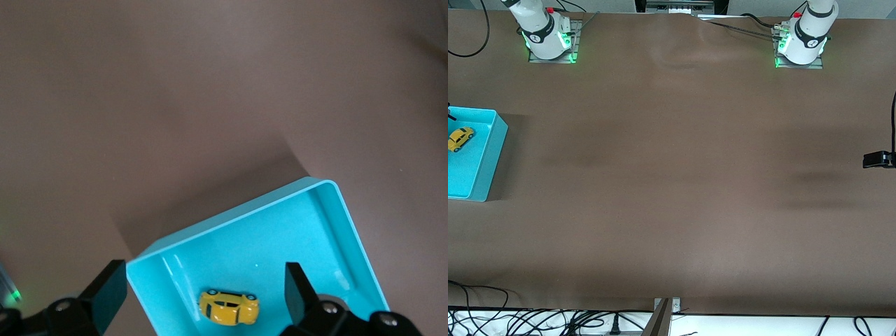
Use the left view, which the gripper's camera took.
Figure out the distance from the fingertips to the car near 229,309. Answer in centimeters. Roughly is fine. Digits only.
Answer:
34
